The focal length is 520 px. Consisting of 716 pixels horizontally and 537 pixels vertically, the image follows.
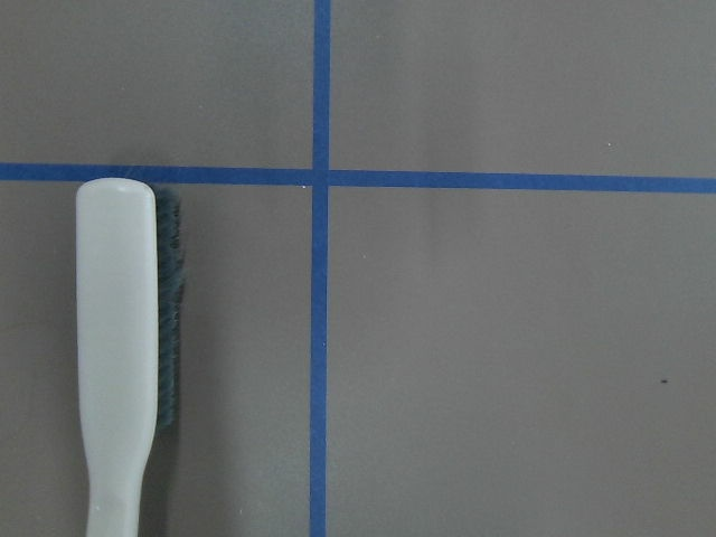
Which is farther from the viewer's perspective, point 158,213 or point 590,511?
point 590,511

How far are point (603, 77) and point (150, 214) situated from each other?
286mm

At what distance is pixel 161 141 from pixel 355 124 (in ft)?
0.379

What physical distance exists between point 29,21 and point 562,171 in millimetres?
331

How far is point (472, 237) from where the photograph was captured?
12.83 inches

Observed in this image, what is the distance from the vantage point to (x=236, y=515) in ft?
1.045

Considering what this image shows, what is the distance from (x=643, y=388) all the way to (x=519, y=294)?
106 mm

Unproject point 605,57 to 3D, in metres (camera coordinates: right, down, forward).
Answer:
(0.157, -0.133, 0.329)

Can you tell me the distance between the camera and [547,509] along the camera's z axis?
33.7 cm

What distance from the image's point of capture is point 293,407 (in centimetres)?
31.9

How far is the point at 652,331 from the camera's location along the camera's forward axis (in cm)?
34.0

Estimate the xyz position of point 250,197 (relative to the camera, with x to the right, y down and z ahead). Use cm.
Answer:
(-6.6, -4.2, 31.2)

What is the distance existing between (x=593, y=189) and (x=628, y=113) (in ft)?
0.177

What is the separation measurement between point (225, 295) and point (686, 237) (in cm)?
29.9

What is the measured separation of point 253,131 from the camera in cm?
31.0

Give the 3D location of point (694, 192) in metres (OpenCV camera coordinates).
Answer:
(0.220, -0.049, 0.339)

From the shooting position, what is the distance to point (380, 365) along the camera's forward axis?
32.4 cm

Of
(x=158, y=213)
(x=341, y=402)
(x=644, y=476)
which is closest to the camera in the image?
(x=158, y=213)

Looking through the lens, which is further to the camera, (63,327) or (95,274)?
(63,327)

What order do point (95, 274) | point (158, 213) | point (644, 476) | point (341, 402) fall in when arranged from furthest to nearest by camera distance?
point (644, 476) → point (341, 402) → point (158, 213) → point (95, 274)

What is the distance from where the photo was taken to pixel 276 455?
0.320 meters

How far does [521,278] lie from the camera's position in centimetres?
33.0

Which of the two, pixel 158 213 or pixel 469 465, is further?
pixel 469 465
